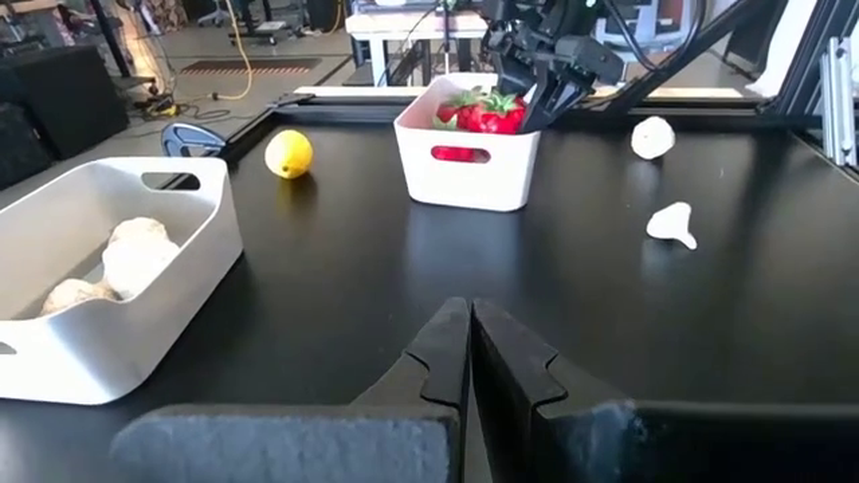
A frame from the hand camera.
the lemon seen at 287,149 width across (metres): 0.052
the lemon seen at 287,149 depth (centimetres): 49.1
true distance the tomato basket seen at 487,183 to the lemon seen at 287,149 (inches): 9.2
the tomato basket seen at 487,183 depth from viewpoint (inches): 16.3
